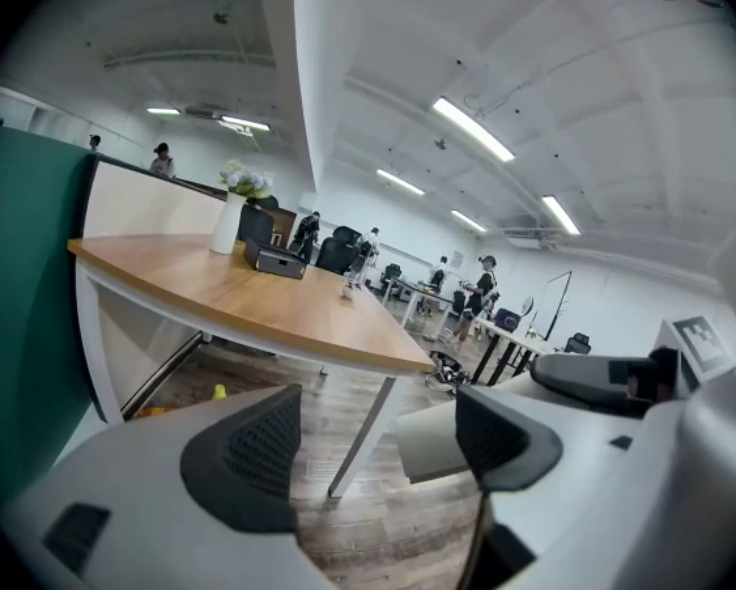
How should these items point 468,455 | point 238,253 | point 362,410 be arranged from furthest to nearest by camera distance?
point 362,410 > point 238,253 > point 468,455

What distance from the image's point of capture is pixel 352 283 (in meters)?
0.788

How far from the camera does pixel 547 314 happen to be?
11.562ft

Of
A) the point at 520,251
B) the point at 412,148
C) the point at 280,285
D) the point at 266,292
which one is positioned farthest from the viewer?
the point at 520,251

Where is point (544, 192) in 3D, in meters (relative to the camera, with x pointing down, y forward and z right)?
(-2.169, 2.990, 3.703)

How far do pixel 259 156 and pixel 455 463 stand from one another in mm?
6397

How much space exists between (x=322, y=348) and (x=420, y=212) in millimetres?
6094

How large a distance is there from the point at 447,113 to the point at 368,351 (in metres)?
2.664

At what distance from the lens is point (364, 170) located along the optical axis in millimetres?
5006

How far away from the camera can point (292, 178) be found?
15.327ft

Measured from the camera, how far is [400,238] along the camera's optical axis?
18.720ft

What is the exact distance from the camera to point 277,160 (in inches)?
174.92

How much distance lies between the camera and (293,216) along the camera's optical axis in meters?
4.939

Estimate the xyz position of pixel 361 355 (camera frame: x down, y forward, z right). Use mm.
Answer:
(128, 411, -15)

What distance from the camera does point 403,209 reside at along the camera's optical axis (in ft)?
18.109

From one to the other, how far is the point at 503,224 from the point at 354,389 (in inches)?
241.34

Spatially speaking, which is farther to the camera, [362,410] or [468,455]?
[362,410]

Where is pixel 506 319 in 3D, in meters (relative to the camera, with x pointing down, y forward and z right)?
(0.286, 1.923, 1.554)

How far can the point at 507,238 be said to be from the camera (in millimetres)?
4844

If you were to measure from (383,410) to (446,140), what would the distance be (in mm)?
3982

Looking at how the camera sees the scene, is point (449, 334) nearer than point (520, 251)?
Yes

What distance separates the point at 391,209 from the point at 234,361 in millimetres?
5422

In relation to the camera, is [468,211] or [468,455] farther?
[468,211]
